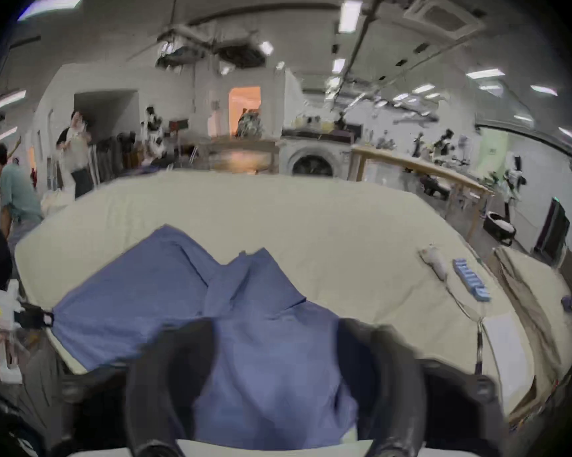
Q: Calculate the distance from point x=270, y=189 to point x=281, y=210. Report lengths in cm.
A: approximately 22.6 centimeters
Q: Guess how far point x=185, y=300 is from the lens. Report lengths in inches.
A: approximately 11.5 inches
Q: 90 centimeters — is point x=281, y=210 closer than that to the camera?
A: yes
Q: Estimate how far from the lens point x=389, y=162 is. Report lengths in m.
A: approximately 1.395 meters
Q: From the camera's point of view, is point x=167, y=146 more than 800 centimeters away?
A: no
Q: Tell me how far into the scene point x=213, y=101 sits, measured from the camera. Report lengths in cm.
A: approximately 512.8 centimeters
